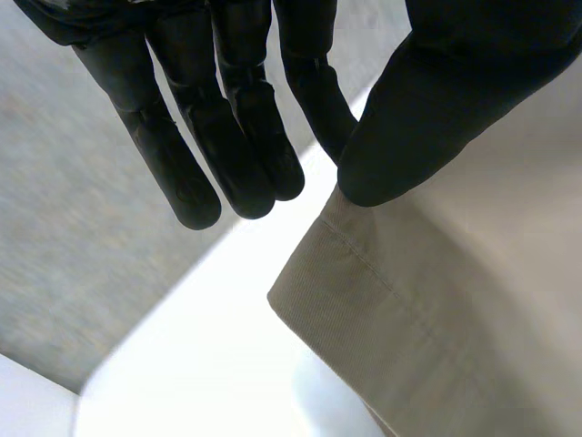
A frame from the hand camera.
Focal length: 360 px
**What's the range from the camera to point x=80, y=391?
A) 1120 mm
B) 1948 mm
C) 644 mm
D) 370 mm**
C

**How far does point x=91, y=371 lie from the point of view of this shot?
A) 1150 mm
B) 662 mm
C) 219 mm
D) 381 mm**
B

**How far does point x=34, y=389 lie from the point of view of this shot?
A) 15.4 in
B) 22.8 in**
B

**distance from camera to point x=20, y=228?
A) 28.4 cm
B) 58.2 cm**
B

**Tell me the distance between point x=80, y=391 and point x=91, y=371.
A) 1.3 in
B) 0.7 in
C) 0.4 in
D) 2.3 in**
A

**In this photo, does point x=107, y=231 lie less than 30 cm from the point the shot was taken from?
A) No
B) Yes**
A

